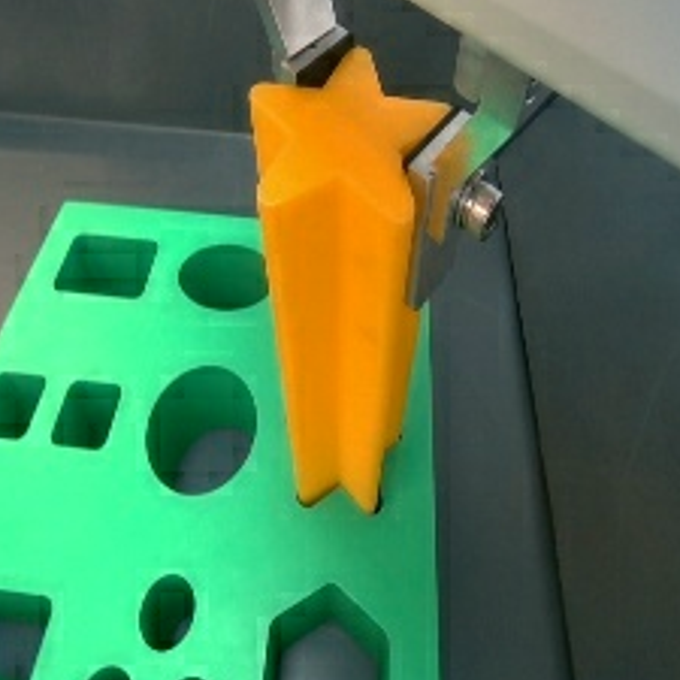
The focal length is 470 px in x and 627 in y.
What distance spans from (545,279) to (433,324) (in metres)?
0.08

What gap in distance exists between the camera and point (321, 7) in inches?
4.87

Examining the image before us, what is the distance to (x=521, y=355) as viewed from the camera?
32.0 centimetres

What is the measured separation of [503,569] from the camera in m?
0.26

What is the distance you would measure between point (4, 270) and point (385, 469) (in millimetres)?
296

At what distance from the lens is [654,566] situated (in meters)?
0.21

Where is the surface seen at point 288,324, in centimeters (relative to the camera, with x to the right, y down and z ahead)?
(-1.4, -0.3, 13.2)

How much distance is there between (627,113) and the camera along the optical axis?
69mm

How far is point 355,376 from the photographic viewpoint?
0.494 ft

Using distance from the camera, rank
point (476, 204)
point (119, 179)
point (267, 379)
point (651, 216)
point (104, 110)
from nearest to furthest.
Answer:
point (476, 204) → point (267, 379) → point (651, 216) → point (119, 179) → point (104, 110)

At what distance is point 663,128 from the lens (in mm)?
66

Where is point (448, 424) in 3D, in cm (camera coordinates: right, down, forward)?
(6.8, 3.9, 29.3)

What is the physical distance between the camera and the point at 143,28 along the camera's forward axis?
1.245 ft

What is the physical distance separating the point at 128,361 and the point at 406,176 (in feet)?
0.62

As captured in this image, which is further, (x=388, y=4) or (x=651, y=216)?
(x=388, y=4)

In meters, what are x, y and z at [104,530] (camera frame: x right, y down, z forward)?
(-0.103, 0.062, 0.207)

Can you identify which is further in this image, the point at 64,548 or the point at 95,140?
the point at 95,140

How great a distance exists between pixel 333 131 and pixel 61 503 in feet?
0.60

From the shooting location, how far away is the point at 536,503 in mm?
272

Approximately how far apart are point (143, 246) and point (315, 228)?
20.9 centimetres

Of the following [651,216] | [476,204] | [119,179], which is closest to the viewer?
[476,204]

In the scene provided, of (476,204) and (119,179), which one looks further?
(119,179)

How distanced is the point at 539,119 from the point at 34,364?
37.9cm
